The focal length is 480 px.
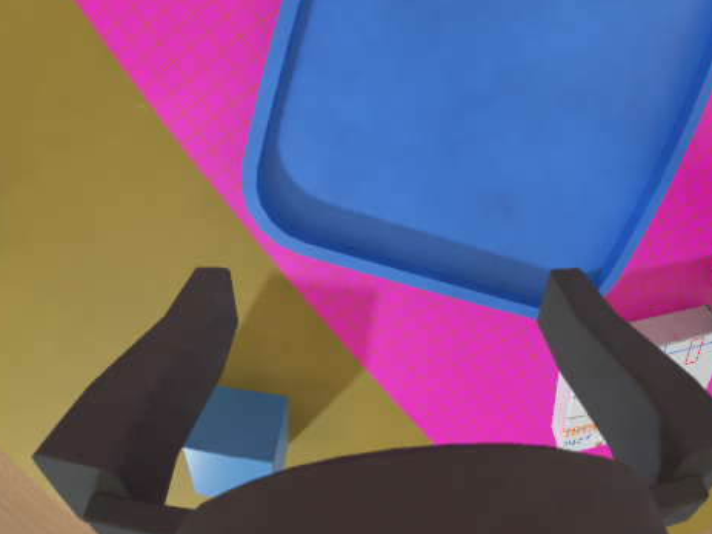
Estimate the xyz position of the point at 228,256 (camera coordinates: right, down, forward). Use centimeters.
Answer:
(-5.6, -0.4, 20.2)

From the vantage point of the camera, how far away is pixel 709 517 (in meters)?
0.339

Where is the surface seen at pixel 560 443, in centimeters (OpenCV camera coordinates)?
(11.1, 9.8, 23.1)

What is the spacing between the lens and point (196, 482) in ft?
0.733

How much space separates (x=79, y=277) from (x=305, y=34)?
165 millimetres

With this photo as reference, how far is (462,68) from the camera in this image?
0.502ft

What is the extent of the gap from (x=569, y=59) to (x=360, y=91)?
0.255 feet

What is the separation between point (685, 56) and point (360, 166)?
0.138 meters

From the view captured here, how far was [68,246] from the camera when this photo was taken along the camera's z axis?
0.205 m

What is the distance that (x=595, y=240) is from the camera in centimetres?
18.5

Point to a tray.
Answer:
[494,66]

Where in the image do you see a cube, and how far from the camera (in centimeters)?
(237, 439), 21.6 centimeters

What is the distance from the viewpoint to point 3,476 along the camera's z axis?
5.873 feet

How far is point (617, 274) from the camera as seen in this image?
18.4 cm

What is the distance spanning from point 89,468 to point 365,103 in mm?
141

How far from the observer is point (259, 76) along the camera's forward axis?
6.32 inches
